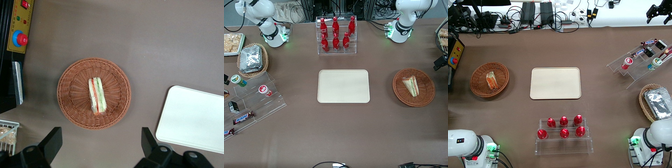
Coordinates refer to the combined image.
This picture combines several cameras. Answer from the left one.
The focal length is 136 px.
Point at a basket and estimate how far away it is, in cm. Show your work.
Location: (72, 105)
Opposite edges: (57, 100), (130, 87)
Size in pixels = sqrt((130 - 57)^2 + (100 - 87)^2) = 74 px
Physical size: about 29.8 cm
Distance = focal length * physical size / size in pixels = 136 * 29.8 / 74 = 54.8 cm
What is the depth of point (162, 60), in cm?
57.6
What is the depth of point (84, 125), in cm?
56.8
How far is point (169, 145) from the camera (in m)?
0.632
